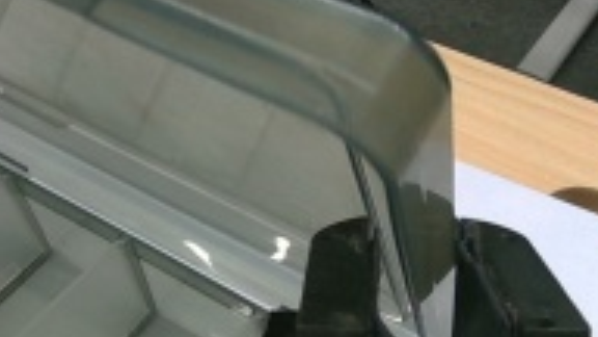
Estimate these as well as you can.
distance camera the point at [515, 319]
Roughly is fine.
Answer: 69 millimetres
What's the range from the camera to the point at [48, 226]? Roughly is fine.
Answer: 234 millimetres
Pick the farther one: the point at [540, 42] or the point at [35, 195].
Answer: the point at [540, 42]
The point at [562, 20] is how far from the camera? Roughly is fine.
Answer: 1435 millimetres
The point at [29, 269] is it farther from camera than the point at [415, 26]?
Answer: nope
